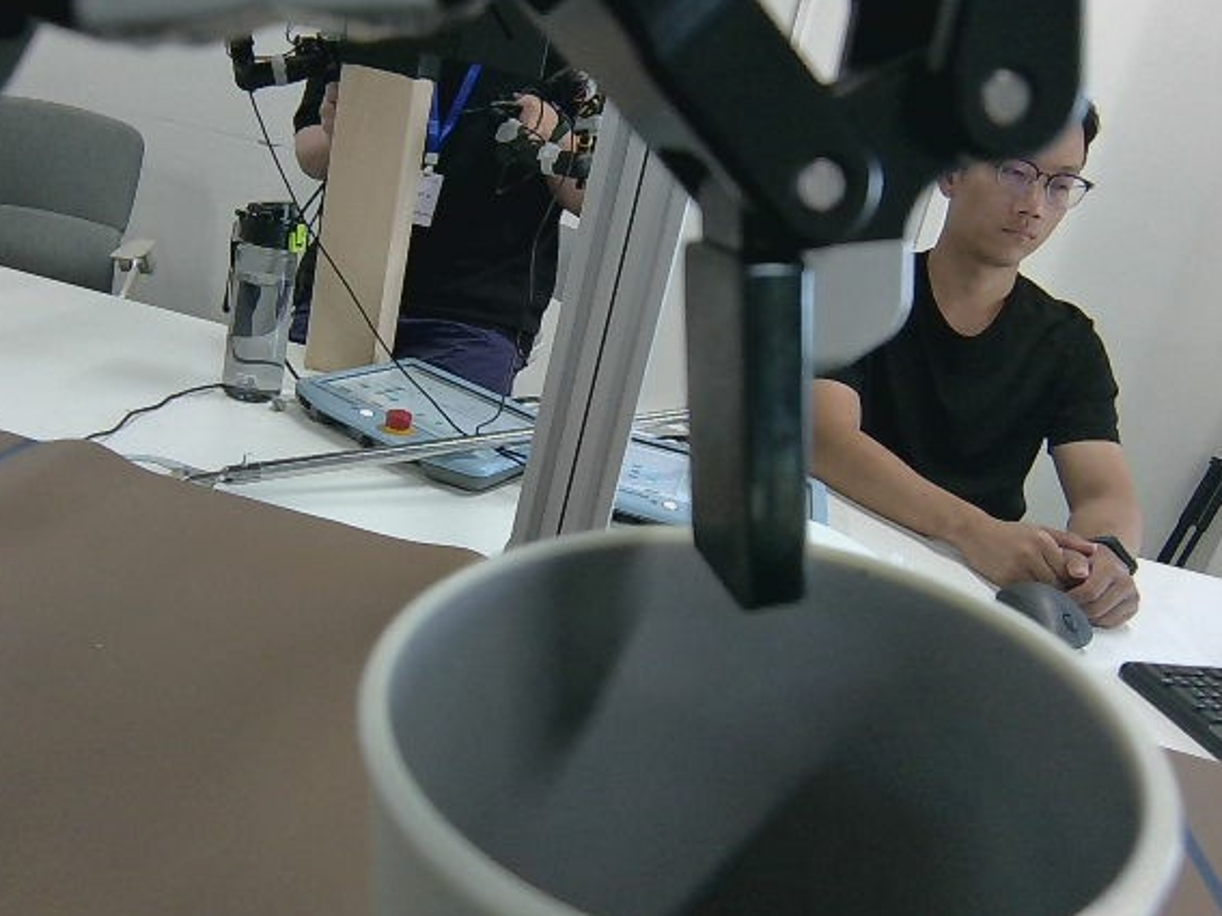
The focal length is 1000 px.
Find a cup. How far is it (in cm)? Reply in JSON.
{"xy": [617, 755], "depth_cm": 15.7}
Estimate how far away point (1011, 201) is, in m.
1.35
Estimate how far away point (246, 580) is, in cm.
61.7
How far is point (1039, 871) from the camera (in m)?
0.12
